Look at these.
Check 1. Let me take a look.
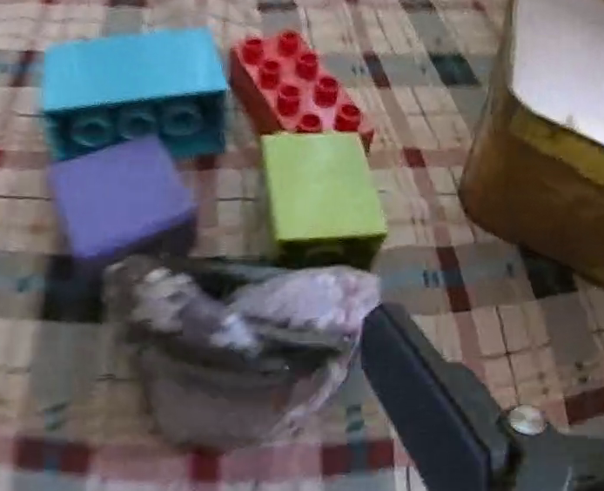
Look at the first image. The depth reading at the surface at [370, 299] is fourteen centimetres.
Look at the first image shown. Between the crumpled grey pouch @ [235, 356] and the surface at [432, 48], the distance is nineteen centimetres.
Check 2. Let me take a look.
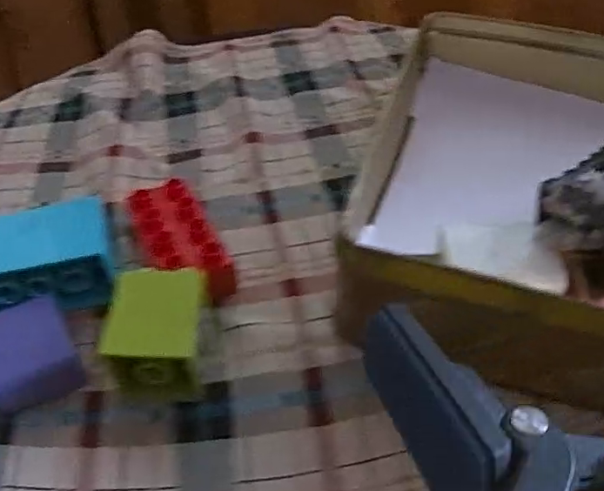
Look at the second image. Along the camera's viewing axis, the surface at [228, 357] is twenty centimetres out.
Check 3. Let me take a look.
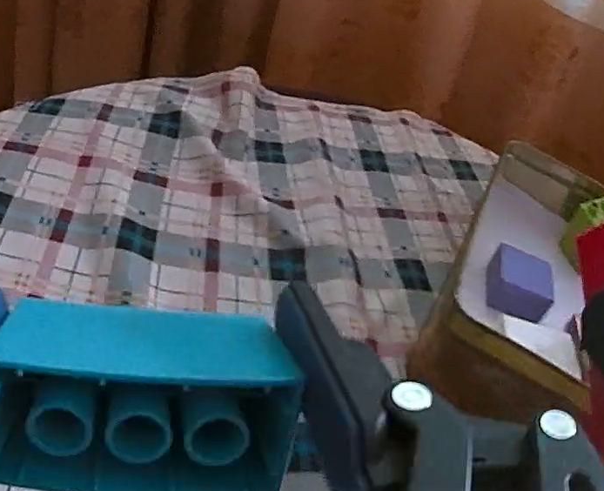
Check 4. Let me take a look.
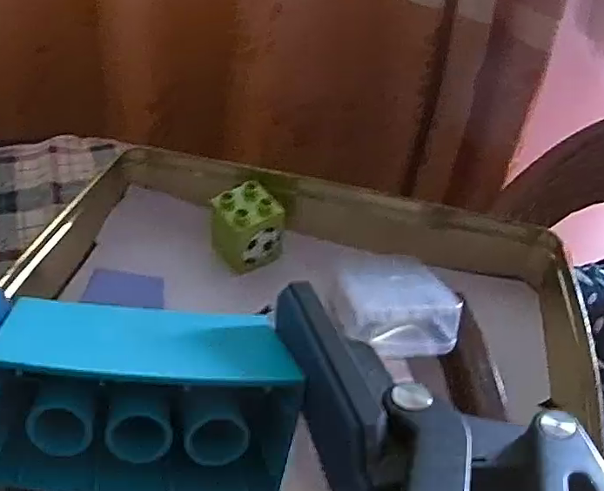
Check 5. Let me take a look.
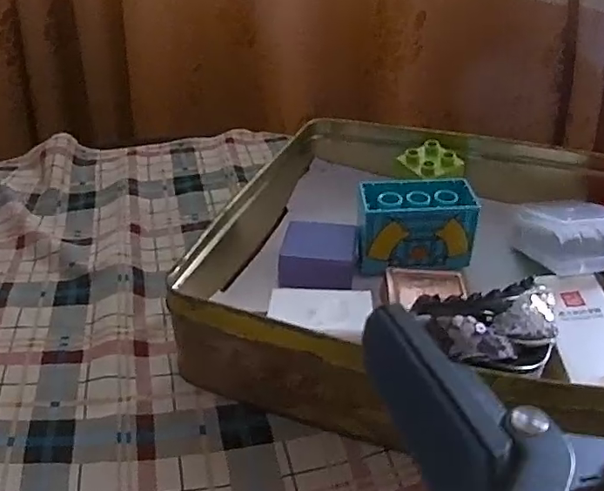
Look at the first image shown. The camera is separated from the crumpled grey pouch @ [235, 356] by twelve centimetres.
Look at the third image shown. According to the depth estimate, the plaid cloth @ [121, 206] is twenty-eight centimetres from the camera.
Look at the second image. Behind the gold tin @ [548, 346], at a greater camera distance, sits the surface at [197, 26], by forty-one centimetres.
